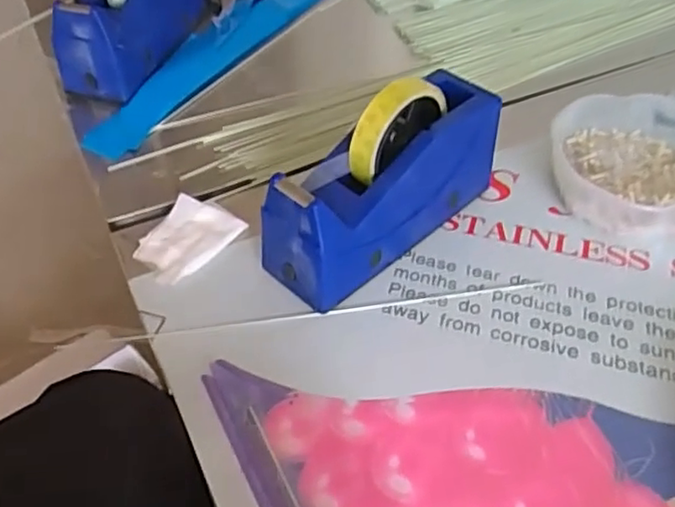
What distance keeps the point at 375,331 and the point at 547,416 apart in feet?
0.423

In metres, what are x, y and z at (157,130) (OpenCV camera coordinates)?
(-0.171, -0.117, 0.632)

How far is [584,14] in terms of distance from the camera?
772 mm

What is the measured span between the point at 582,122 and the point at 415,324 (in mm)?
269

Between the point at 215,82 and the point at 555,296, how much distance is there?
0.394 meters

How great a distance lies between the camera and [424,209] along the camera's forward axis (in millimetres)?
510

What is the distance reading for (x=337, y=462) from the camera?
1.348ft

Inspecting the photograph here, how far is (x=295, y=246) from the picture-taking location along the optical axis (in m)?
0.462

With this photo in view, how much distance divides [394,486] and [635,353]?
198 mm

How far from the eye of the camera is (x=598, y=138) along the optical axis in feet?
1.970

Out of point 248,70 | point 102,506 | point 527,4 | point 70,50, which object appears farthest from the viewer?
point 527,4

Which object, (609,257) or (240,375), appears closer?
(240,375)

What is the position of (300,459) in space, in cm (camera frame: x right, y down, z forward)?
(-2.3, 12.8, 41.2)

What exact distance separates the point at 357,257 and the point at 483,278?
0.350 feet

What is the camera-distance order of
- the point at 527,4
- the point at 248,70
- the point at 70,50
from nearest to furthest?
the point at 70,50
the point at 248,70
the point at 527,4

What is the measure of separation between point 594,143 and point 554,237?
0.371 ft

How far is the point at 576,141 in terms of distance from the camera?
1.947ft

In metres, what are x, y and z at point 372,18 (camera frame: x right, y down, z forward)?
(0.041, -0.273, 0.775)

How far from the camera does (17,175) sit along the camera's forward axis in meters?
1.274

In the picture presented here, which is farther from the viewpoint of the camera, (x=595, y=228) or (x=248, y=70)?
(x=248, y=70)

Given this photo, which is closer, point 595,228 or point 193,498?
point 193,498

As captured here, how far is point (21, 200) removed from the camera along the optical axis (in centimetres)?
122.9

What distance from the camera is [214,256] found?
52.7cm
